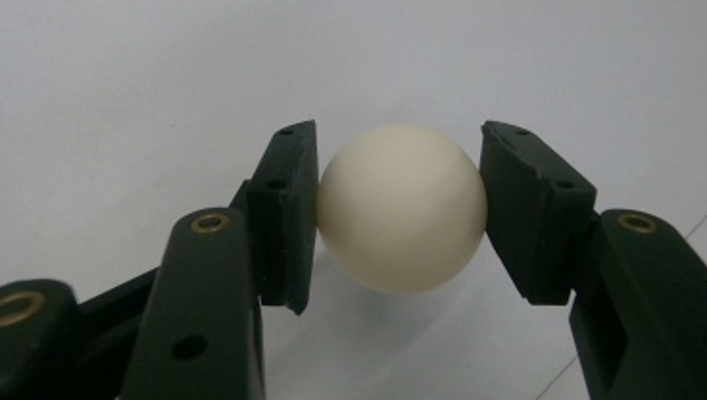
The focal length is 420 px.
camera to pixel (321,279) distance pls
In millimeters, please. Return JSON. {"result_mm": 134}
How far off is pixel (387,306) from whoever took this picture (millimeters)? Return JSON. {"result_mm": 133}
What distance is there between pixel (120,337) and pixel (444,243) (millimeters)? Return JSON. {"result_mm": 65}
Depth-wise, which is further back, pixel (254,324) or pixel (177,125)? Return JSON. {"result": "pixel (177,125)"}
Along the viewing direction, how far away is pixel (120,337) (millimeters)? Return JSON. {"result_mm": 69}
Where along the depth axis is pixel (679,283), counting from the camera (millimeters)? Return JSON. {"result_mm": 60}
